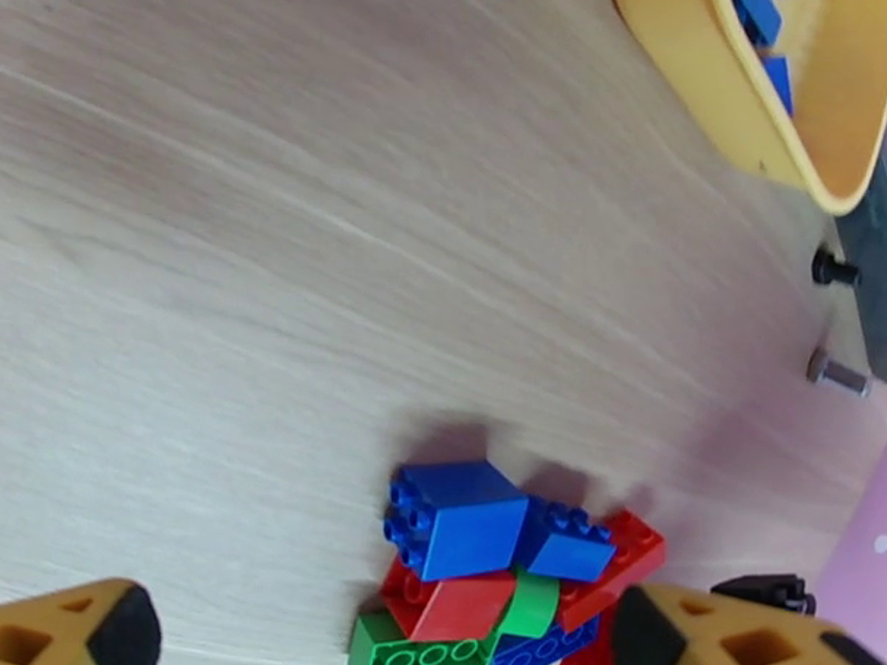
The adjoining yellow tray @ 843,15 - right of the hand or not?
Yep.

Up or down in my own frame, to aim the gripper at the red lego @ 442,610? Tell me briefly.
Shift down.

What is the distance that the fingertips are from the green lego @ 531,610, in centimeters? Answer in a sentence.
Measured from the fingertips, the green lego @ 531,610 is 18 cm away.

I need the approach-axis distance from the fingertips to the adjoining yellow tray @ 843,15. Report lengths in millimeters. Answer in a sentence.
The forward distance from the fingertips along the gripper's axis to the adjoining yellow tray @ 843,15 is 230 mm.

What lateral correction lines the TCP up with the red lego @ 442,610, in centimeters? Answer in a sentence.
The horizontal offset in the image from the tool tip to the red lego @ 442,610 is 2 cm right.

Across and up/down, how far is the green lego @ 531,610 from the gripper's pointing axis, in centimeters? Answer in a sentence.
It's 6 cm right and 14 cm down in the gripper's frame.

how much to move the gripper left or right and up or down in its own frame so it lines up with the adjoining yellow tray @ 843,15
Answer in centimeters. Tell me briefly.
Move the gripper 27 cm right and 13 cm up.

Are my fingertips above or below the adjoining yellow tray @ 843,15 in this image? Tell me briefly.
In the image, the fingertips are below the adjoining yellow tray @ 843,15.

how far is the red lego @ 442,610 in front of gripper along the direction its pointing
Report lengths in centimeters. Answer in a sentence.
Ignoring sideways offset, the red lego @ 442,610 is ahead of the fingertips along the approach axis by 8 cm.

